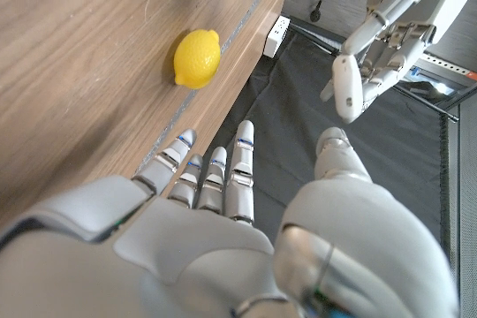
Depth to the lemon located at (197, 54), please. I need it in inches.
9.8 in, roughly.
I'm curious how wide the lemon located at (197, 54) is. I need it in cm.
6.0 cm, roughly.
